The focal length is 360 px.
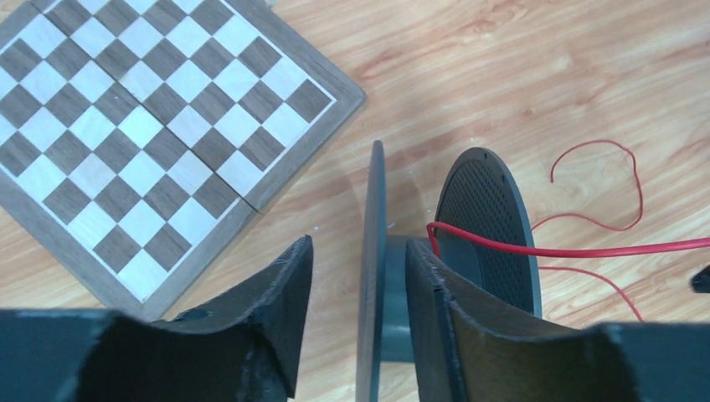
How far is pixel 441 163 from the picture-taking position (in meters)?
0.348

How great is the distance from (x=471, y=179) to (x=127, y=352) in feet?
0.665

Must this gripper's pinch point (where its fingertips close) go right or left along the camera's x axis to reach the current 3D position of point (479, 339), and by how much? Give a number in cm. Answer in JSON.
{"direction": "right", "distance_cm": 2.1}

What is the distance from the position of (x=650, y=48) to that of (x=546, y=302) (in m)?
0.284

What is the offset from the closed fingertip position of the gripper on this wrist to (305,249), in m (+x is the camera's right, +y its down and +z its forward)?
(-0.019, -0.001, -0.018)

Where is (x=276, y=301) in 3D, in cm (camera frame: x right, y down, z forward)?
(-2.0, 2.3, 8.6)

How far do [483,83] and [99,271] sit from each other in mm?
390

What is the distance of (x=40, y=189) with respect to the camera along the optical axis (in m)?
0.309

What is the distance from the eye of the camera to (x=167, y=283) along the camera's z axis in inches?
11.95

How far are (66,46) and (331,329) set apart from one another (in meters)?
0.350

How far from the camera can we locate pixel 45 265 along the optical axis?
0.325 m

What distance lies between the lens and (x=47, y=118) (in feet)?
1.033

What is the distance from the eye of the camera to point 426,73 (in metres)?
0.357

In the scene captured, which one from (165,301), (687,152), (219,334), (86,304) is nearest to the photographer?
(219,334)

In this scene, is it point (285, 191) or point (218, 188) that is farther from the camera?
point (285, 191)

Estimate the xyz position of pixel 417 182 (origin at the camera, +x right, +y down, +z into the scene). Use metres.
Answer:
(0.053, -0.020, 0.345)

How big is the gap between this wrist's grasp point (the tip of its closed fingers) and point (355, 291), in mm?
193

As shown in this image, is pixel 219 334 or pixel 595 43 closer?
pixel 219 334

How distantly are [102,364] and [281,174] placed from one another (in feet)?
0.952

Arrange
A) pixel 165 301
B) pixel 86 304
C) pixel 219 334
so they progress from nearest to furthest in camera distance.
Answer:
pixel 219 334
pixel 165 301
pixel 86 304

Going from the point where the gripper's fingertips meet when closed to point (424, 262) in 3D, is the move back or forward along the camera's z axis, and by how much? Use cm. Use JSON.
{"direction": "back", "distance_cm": 3.3}

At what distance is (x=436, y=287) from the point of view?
96 mm

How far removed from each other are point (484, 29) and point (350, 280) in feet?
0.927

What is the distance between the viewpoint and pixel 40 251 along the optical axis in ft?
1.071

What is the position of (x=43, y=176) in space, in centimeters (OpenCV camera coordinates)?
(-27.6, -2.4, 31.0)

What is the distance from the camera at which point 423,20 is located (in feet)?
1.191

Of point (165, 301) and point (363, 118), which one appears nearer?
point (165, 301)
